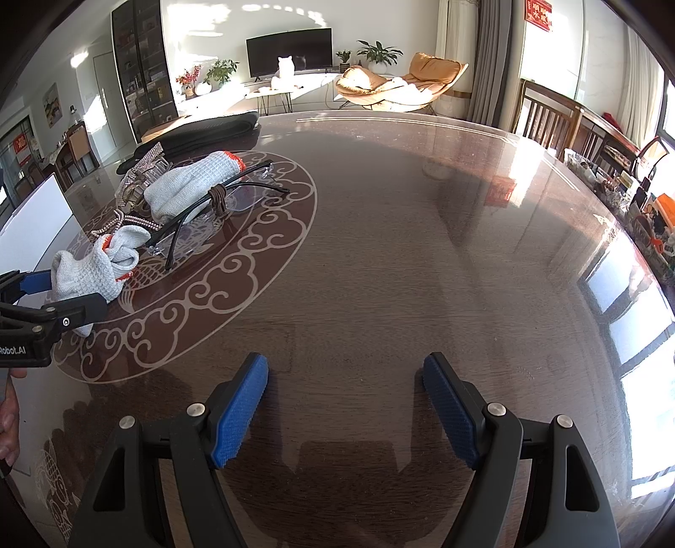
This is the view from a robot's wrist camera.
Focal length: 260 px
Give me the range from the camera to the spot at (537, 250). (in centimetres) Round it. 18 centimetres
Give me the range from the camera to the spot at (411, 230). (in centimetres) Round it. 19 centimetres
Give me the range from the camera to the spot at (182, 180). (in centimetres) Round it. 19 centimetres
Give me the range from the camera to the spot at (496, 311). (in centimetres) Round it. 14 centimetres
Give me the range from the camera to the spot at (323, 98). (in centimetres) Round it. 209 centimetres
